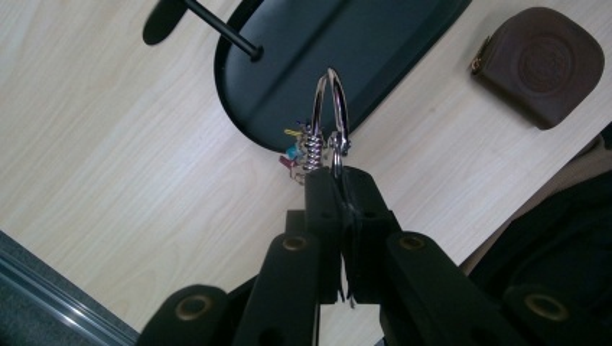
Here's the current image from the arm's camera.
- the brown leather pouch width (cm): 10.9
